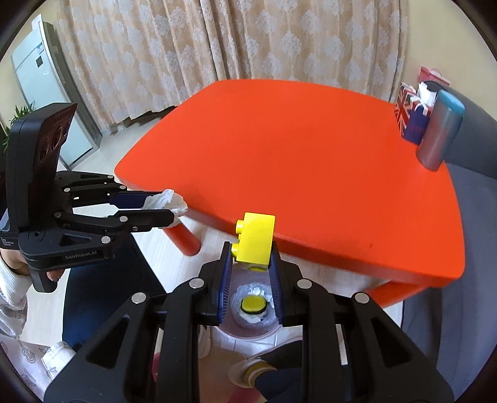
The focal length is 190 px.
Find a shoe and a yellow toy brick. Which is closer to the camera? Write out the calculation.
Shoe: at (276, 360), depth ≈ 40.9 cm
Yellow toy brick: at (254, 230), depth ≈ 11.5 cm
Comparison: 11.5 < 40.9
Answer: yellow toy brick
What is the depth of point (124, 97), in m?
1.240
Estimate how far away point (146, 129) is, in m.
1.513
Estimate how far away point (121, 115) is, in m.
1.424
